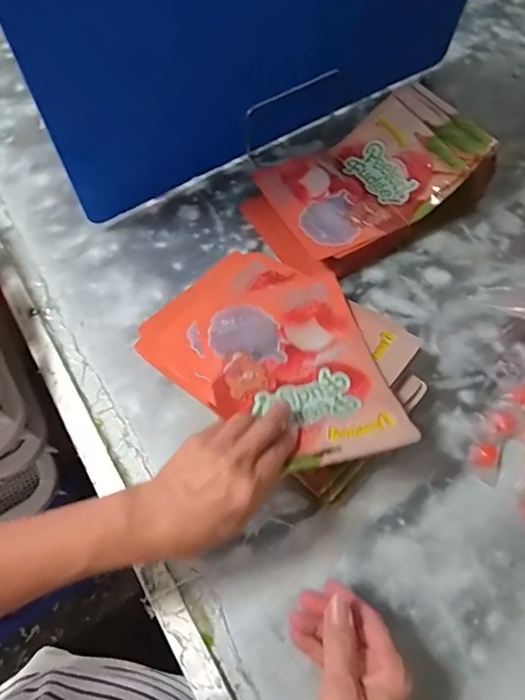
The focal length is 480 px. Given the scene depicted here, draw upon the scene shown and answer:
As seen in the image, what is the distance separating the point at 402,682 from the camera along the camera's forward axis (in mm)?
316

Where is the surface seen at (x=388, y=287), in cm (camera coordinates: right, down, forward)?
(14.7, -7.2, 56.0)

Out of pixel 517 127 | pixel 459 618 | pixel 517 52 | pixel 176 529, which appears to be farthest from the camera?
pixel 517 52

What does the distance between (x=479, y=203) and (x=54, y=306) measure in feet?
1.785

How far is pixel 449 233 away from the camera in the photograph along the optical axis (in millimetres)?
594

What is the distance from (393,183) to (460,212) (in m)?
0.093

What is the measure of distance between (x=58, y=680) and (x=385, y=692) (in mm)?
261

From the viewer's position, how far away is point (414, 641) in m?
0.397

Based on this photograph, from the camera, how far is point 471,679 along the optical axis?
382 millimetres

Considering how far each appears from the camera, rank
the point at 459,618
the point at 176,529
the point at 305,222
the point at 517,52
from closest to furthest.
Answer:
1. the point at 176,529
2. the point at 459,618
3. the point at 305,222
4. the point at 517,52

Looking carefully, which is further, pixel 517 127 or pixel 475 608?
pixel 517 127

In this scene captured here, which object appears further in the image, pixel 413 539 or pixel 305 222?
pixel 305 222

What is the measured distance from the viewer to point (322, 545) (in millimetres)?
428

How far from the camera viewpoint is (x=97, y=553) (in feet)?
1.027

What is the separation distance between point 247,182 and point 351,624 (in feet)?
1.718

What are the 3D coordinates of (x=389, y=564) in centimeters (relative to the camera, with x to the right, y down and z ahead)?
(11.1, 18.8, 42.2)

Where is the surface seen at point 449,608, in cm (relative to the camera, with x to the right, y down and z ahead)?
(15.8, 21.9, 40.7)

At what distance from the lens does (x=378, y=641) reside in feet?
1.112

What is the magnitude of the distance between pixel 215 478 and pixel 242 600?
0.474 ft

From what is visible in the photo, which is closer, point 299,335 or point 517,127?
point 299,335

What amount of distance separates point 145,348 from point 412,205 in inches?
13.89

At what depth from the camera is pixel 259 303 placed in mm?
514

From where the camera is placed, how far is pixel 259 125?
640mm
